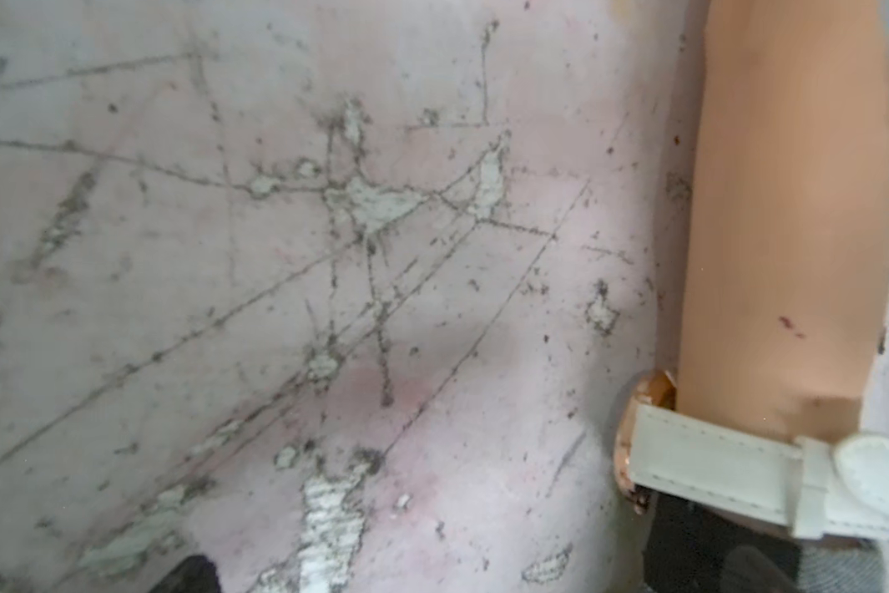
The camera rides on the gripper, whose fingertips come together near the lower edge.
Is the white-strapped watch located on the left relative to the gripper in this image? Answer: no
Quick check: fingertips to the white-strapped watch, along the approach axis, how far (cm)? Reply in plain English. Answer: Something like 1.4 centimetres.
